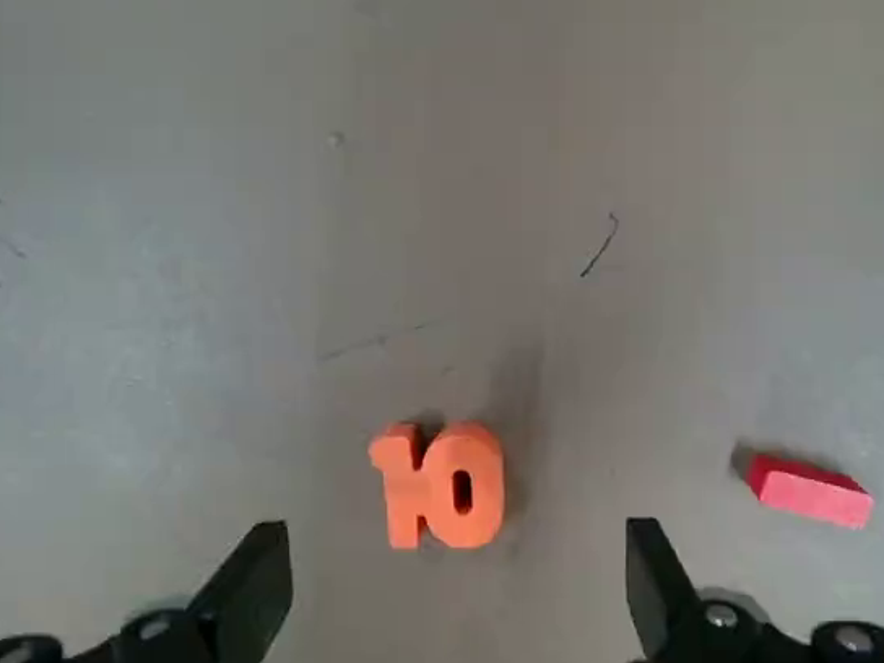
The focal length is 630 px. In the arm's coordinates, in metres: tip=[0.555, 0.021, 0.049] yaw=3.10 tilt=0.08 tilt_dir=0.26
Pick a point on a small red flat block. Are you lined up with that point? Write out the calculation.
Small red flat block: pixel (810, 493)
Spot straight below the gripper: (479, 477)
Gap right in the picture ≈ 0.097 m
Gap up in the picture ≈ -0.003 m
Picture right, in the arm's axes = (cos(yaw), sin(yaw)) = (cos(3.10), sin(3.10)) = (-0.999, 0.042)
Picture up, in the arm's axes = (-sin(yaw), cos(yaw)) = (-0.042, -0.999)
Move = gap right × picture right + gap up × picture up = 0.097 × (-0.999, 0.042) + (-0.003) × (-0.042, -0.999) = (-0.097, 0.007) m
New position = tip + move = (0.555, 0.021) + (-0.097, 0.007) = (0.458, 0.028) m
Distance to move = √((-0.097)² + 0.007²) = 0.097 m
Lined up (within 0.02 m)? 0.097 ≥ 0.02, so no
